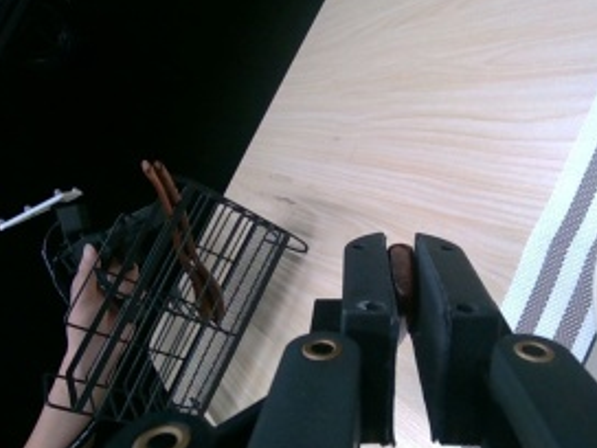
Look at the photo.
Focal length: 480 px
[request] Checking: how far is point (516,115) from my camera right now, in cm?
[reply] Close to 32.2 cm.
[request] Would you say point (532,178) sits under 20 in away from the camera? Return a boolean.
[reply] True
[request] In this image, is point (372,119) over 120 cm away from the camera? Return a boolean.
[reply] False
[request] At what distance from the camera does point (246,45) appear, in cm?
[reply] Its depth is about 119.4 cm.
